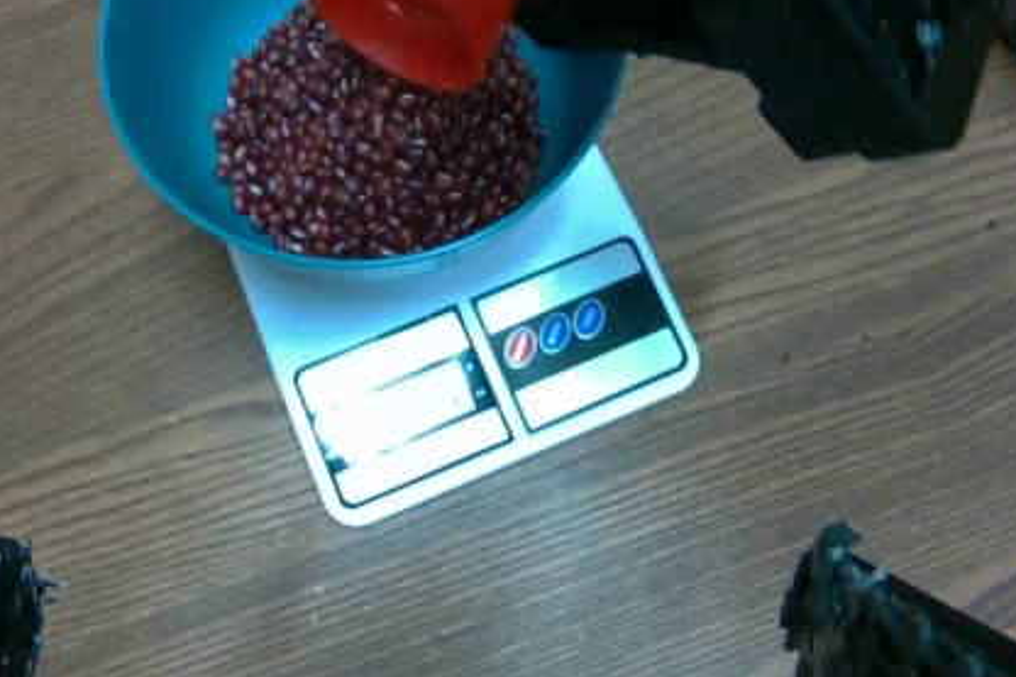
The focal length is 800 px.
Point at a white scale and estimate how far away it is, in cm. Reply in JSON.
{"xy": [457, 360], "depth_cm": 30.1}
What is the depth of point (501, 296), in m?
0.30
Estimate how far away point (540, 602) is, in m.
0.29
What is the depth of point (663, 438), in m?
0.31
